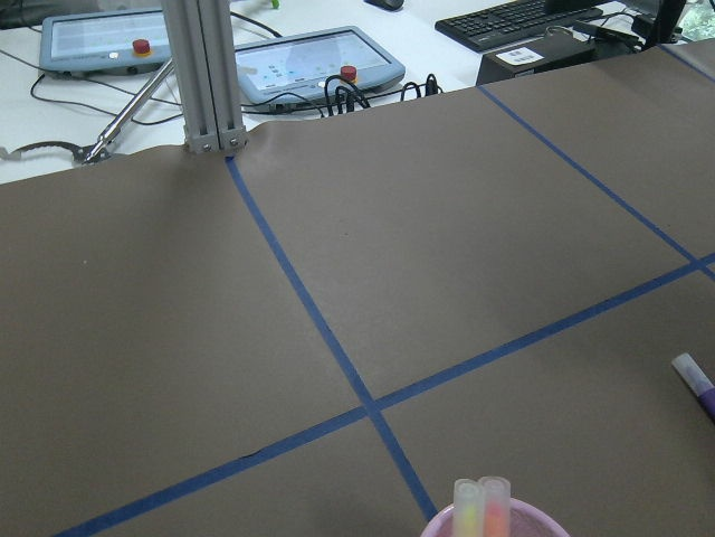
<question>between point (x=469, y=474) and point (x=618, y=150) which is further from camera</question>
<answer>Point (x=618, y=150) is the more distant one.</answer>
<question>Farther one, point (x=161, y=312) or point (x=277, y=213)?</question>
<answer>The farther one is point (x=277, y=213).</answer>
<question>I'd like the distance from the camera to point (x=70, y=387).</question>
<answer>Point (x=70, y=387) sits about 400 millimetres away.</answer>
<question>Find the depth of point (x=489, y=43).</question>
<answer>It's roughly 1100 millimetres from the lens.</answer>
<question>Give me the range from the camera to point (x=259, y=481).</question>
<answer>Roughly 363 millimetres.</answer>
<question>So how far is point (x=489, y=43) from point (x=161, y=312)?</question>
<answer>Around 944 millimetres, point to point.</answer>
